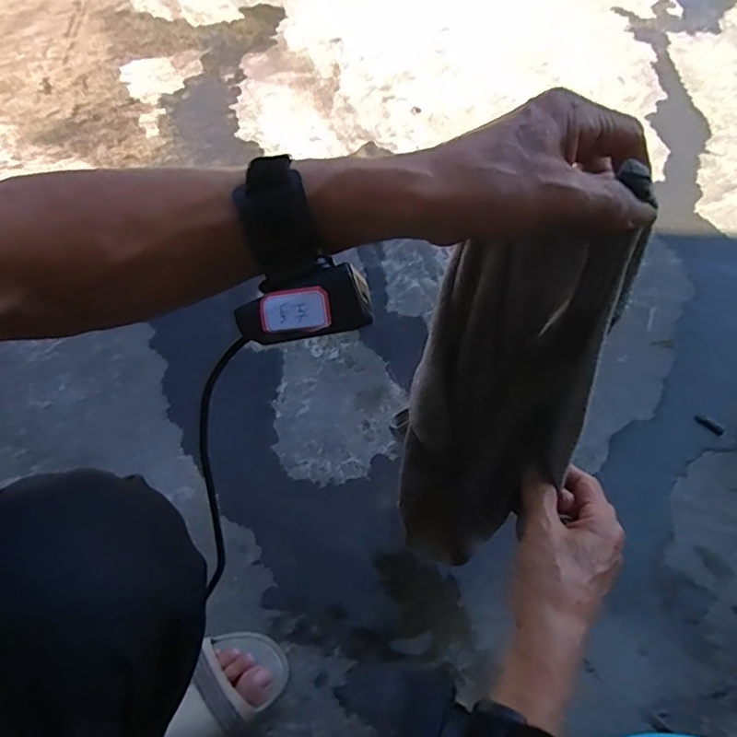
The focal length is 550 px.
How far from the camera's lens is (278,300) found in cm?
29.5

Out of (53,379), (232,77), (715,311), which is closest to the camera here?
(53,379)

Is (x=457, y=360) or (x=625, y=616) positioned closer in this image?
(x=457, y=360)

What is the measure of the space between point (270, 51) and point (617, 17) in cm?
103.1

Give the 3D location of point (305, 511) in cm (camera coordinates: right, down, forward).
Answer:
(-8.4, 19.1, 73.4)

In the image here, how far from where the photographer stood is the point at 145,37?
153.5 centimetres

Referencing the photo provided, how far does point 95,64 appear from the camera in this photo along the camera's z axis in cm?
142.4

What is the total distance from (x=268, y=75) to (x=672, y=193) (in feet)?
3.33

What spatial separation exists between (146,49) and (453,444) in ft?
5.06

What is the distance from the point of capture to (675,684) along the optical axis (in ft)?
2.00

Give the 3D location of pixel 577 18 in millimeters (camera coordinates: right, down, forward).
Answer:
(610, -1022, 1611)

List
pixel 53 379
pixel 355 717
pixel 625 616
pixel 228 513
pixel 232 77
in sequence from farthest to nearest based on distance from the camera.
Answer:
1. pixel 232 77
2. pixel 53 379
3. pixel 228 513
4. pixel 625 616
5. pixel 355 717

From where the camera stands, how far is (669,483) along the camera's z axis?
764mm

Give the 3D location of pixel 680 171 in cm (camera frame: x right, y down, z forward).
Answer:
(67.4, -42.5, 119.0)

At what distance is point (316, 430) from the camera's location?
31.70 inches

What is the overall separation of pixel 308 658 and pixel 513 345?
17.96 inches

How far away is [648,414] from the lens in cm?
83.8

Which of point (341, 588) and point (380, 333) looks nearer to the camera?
point (341, 588)

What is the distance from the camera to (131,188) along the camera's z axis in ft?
0.93

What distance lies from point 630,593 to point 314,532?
1.299 ft

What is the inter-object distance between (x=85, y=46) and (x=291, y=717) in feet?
5.58

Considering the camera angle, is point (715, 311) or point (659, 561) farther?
point (715, 311)

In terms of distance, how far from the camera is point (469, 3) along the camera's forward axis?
5.294 feet
